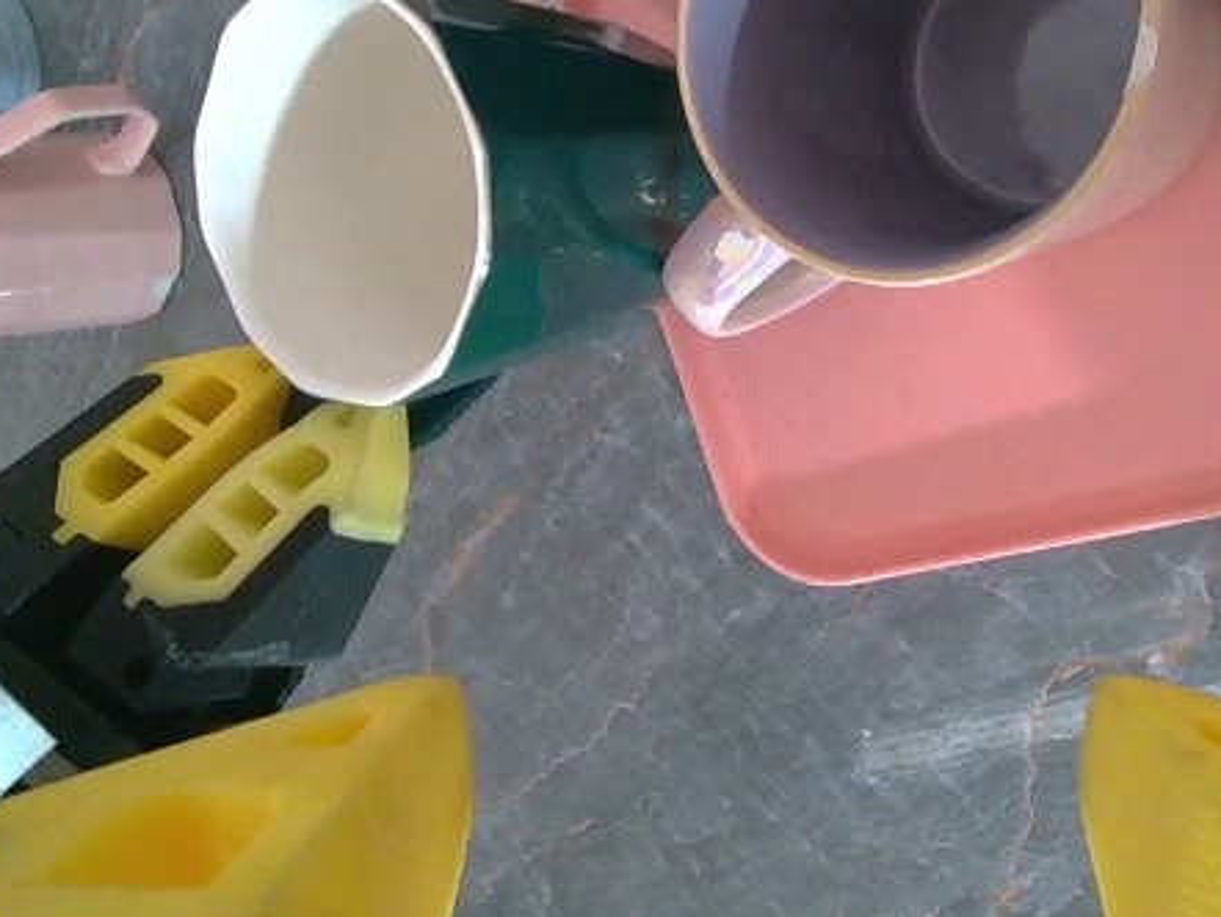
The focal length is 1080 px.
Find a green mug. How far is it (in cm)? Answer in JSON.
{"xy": [385, 219], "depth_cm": 24.3}
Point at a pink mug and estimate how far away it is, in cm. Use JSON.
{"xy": [17, 233], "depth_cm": 40.9}
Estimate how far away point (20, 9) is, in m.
0.495
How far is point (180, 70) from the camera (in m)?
0.451
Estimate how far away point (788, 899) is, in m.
0.367
